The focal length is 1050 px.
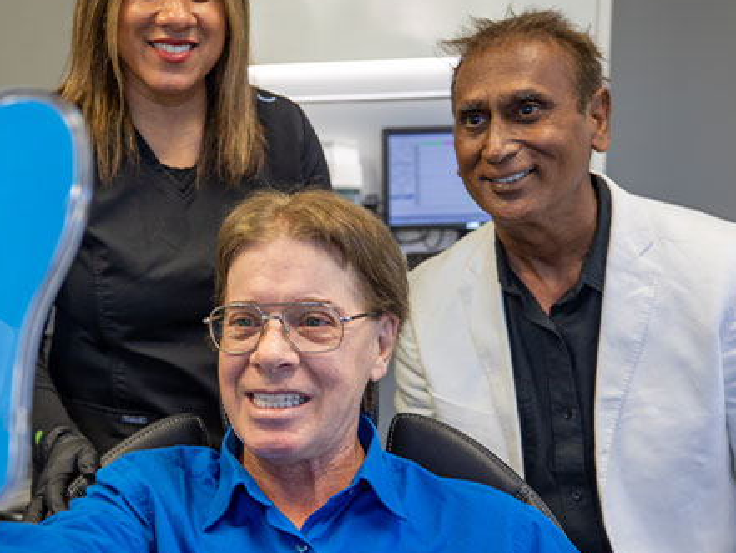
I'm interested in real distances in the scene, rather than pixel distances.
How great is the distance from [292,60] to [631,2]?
1.13 metres

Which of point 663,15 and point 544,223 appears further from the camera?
point 663,15

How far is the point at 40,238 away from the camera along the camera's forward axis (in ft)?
2.03

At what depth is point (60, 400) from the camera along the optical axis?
1.54m

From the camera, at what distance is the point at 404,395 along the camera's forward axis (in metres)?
1.77

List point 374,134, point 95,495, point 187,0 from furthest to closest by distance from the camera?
point 374,134 → point 187,0 → point 95,495

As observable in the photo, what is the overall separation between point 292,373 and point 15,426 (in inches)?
23.9

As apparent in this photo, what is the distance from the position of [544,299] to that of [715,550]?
18.3 inches

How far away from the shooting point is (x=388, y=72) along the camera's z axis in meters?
3.22

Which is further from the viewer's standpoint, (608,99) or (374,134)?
(374,134)

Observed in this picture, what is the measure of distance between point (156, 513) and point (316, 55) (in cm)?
222

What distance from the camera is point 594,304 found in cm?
167

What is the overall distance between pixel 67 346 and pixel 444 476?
630mm

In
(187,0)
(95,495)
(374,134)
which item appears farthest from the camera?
(374,134)

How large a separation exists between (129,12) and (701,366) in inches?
38.8

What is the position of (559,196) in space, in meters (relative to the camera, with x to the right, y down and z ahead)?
(0.30, -0.12, 1.66)

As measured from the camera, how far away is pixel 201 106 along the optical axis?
1.64 m

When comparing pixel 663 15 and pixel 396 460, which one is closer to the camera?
pixel 396 460

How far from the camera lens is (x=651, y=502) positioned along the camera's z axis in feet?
5.23

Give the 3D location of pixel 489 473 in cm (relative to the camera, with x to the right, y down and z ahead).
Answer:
(16, 26, 136)

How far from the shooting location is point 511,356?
1.67 m

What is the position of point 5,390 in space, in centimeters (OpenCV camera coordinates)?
(-21, 7, 60)

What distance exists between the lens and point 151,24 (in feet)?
4.99
